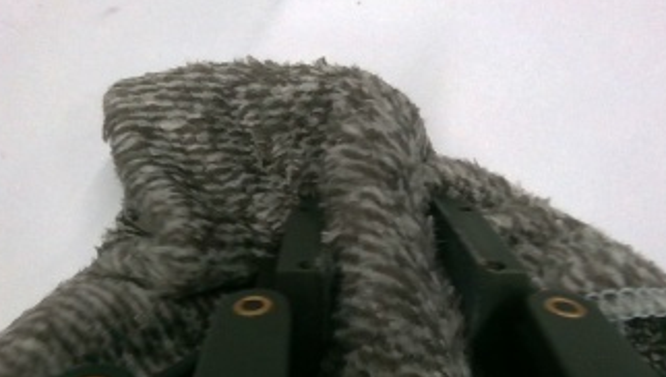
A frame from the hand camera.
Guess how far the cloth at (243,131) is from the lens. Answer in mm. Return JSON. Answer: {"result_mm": 100}
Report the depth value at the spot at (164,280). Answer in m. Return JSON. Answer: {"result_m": 0.087}
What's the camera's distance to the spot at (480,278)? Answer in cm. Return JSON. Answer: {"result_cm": 7.3}
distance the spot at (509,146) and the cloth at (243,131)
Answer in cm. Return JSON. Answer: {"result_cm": 7.5}
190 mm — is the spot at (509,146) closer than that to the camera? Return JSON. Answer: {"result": true}
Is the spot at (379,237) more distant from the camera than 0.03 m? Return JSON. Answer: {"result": true}
